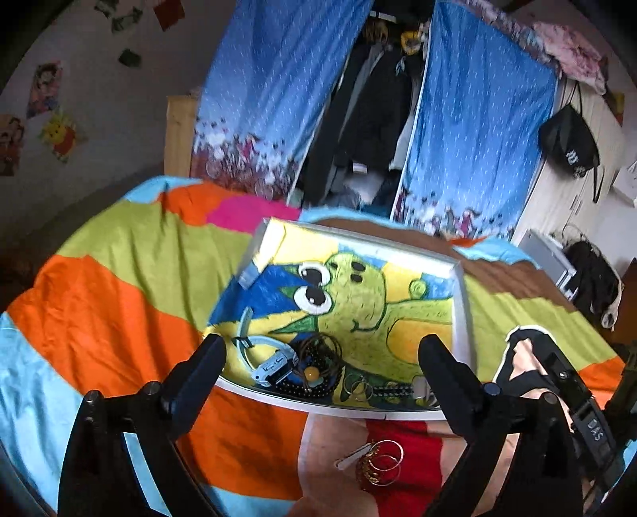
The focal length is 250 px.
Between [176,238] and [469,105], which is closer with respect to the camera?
[176,238]

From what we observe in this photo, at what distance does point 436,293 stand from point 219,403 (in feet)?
1.185

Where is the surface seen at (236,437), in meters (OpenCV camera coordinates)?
(-0.090, 0.183, 0.207)

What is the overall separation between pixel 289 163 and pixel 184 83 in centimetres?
188.0

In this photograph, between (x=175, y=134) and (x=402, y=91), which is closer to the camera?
(x=402, y=91)

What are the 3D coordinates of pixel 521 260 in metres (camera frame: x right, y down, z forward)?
(0.603, -0.023, 0.549)

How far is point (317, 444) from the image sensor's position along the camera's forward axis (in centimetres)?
23.7

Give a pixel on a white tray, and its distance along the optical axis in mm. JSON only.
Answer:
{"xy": [462, 302], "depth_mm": 352}

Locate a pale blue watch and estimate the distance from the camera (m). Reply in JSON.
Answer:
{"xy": [275, 364], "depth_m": 0.242}

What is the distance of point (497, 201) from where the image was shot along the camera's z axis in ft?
2.777

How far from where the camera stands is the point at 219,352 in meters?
0.096

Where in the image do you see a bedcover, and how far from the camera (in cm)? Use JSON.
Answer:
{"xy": [119, 310], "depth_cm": 25.8}

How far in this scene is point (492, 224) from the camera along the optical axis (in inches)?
35.22

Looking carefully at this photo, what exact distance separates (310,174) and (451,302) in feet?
2.817

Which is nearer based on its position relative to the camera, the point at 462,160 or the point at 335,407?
the point at 335,407

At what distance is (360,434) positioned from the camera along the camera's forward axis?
0.829 feet

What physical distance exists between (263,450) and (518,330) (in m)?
0.495

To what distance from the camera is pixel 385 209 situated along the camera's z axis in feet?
3.955

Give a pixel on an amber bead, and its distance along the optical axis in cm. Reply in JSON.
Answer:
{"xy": [314, 374], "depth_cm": 26.4}

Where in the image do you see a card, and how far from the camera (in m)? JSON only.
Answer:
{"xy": [354, 457], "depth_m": 0.232}

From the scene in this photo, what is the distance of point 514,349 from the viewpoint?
341mm

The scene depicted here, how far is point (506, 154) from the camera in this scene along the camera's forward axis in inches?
29.50
